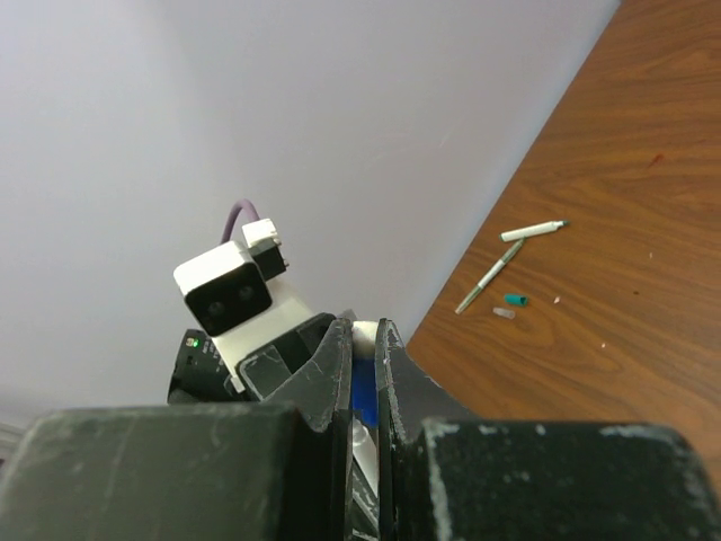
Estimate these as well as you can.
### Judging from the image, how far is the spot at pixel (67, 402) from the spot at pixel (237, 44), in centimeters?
55.7 centimeters

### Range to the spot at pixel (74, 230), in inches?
22.7 inches

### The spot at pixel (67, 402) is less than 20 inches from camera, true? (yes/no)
No

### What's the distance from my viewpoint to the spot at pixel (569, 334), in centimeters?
48.1 centimeters

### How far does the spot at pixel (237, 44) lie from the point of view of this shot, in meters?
0.571 meters

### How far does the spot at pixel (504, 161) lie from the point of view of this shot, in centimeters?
72.7 centimeters

